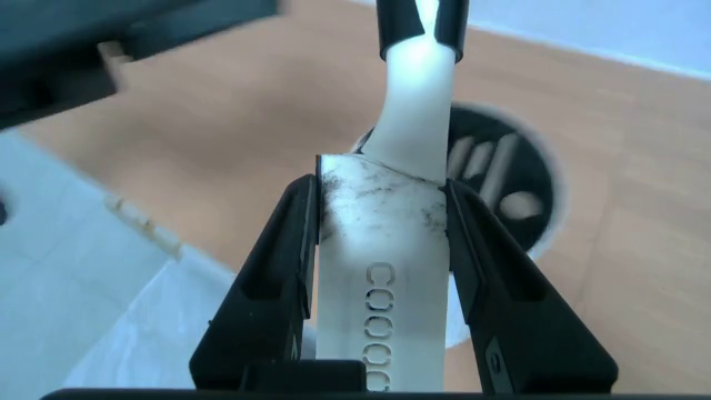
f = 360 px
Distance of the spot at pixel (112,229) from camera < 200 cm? Yep
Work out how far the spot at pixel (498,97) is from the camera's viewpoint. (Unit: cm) About 57.6 cm
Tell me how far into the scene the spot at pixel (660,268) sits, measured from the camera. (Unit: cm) About 39.0 cm
